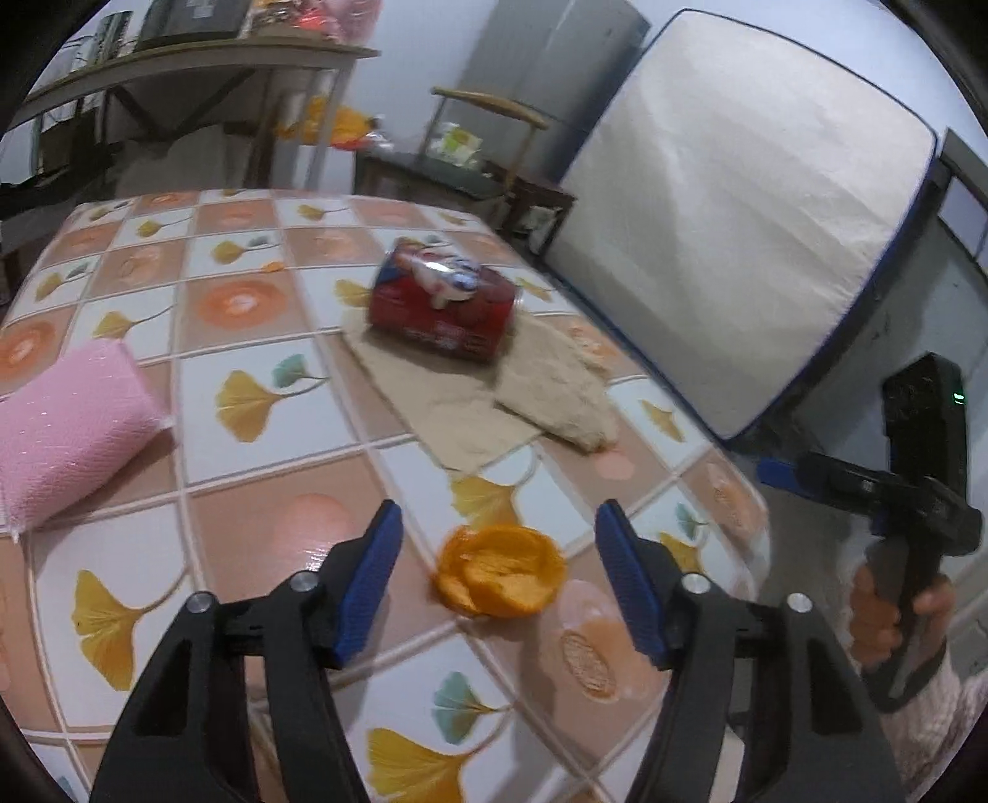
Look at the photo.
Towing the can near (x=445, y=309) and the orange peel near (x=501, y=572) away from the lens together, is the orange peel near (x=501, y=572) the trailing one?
yes
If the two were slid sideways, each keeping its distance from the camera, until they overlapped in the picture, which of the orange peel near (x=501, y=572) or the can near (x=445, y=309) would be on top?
the orange peel
